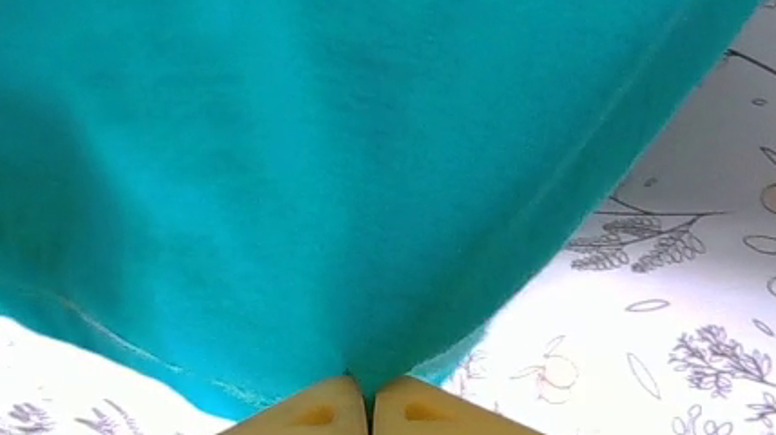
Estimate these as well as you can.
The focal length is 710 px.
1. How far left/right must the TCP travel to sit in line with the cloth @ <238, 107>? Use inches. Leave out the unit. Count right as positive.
-1.4
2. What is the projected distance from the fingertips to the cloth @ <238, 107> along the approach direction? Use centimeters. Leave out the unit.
12.9
